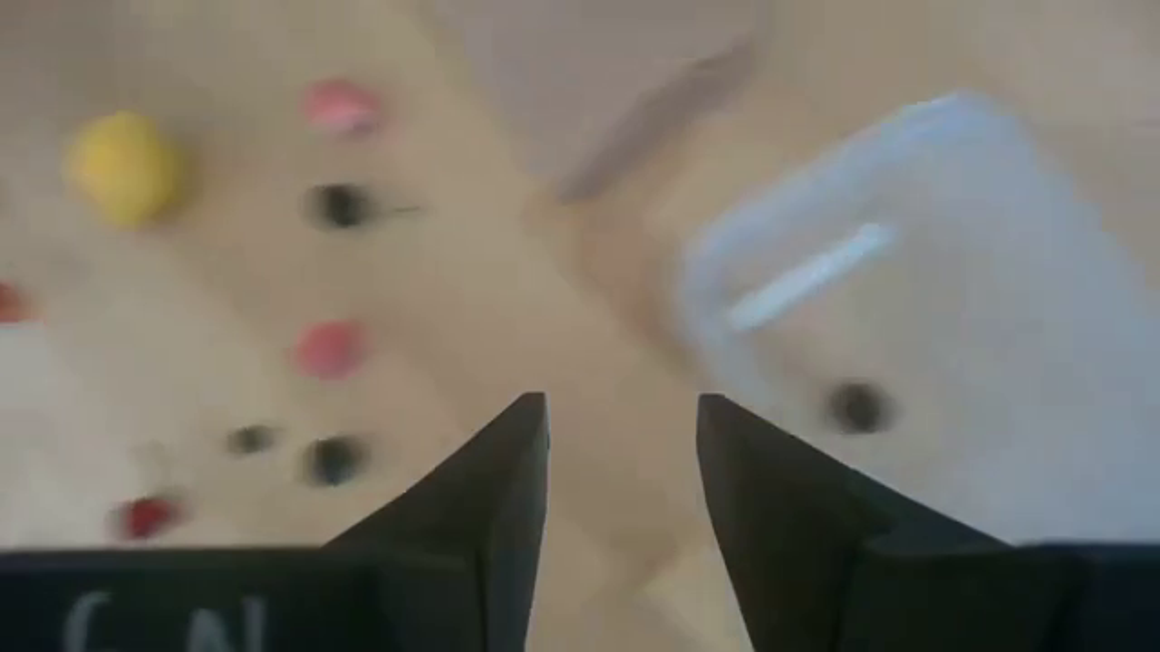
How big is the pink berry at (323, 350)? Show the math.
Physical size ≈ 3.5 cm
Endpoints: (298, 350), (363, 350)
Size in pixels = 363 − 298 = 65 px
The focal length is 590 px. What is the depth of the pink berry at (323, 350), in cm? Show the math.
Depth = focal length × physical size / size in pixels = 590 × 3.5 / 65 = 31.8 cm
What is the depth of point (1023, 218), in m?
0.26
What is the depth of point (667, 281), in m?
0.29
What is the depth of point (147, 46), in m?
0.34
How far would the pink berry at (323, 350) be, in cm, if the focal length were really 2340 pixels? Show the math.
Depth = focal length × physical size / size in pixels = 2340 × 3.5 / 65 = 126.0 cm
